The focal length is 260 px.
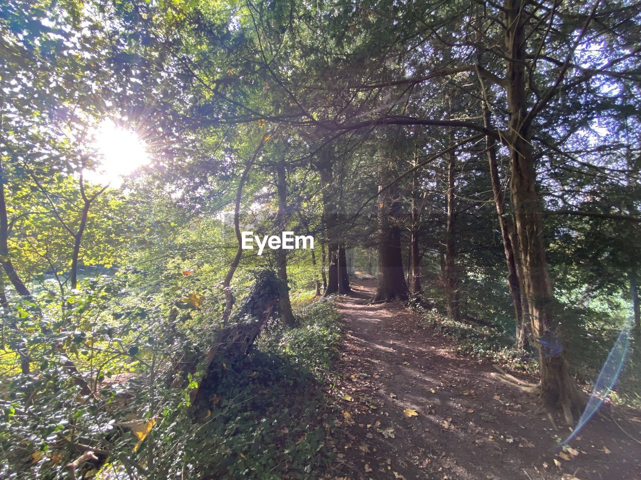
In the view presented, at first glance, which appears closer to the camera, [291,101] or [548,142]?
[291,101]

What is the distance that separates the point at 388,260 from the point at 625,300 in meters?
6.54

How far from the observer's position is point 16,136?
393 cm

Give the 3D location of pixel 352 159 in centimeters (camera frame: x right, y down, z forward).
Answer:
(60, -152, 499)

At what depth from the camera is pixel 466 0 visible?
3.72 m

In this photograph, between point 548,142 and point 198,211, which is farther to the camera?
point 198,211

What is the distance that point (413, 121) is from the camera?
3.34m

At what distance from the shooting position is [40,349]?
6.86 feet

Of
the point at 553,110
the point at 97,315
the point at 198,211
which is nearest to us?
the point at 97,315

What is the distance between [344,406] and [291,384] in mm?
839

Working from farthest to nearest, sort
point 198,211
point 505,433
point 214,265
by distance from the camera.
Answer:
point 214,265, point 198,211, point 505,433

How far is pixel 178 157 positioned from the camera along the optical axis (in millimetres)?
4160

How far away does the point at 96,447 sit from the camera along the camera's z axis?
6.77ft

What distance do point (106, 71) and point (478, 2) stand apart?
15.1 ft

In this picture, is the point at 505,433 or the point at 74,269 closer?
the point at 505,433

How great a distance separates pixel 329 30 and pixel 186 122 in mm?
2240

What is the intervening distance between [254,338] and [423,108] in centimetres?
509

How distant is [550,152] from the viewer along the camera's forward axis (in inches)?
168

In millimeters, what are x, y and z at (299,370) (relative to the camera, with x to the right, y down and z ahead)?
(-341, 2092, 4219)

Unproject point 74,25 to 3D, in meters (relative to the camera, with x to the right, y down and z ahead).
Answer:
(-2.95, -2.58, 3.16)

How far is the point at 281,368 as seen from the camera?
417 centimetres

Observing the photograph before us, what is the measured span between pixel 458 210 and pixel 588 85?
3.86 metres

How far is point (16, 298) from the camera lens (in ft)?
8.02
